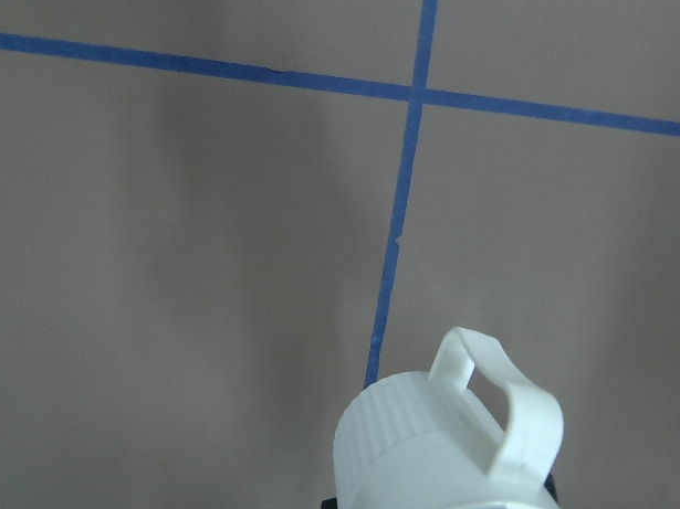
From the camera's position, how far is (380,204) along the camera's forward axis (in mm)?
370

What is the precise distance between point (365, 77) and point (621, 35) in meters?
0.18

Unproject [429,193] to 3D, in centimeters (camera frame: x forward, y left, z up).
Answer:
(37.0, -6.5, 4.4)

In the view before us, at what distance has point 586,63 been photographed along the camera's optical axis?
13.88 inches

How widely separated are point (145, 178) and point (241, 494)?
26.9 cm

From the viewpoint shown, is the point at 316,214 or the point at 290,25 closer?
the point at 290,25

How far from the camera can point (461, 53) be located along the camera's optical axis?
345 mm

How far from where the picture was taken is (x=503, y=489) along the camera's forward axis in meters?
0.16

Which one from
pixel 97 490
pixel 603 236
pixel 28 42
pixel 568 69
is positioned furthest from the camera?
pixel 97 490

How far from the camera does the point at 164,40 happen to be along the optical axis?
1.078 feet

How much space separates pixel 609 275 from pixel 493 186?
123 mm

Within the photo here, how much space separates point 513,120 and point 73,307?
341 mm

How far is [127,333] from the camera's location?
38.2 cm

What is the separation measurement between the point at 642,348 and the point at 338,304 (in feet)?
0.84

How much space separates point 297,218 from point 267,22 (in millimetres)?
129

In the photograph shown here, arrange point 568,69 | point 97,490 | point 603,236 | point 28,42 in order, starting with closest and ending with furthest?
point 28,42
point 568,69
point 603,236
point 97,490

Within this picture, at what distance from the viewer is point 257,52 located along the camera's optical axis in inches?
13.18

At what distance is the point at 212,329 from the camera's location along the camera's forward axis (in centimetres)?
38.6

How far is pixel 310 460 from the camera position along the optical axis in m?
0.43

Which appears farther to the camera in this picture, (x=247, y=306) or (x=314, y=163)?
(x=247, y=306)

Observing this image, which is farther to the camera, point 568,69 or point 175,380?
point 175,380

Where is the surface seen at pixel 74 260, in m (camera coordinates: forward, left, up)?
(0.363, 0.187, -0.004)

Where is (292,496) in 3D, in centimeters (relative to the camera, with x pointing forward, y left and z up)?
(43.5, 4.0, -20.5)
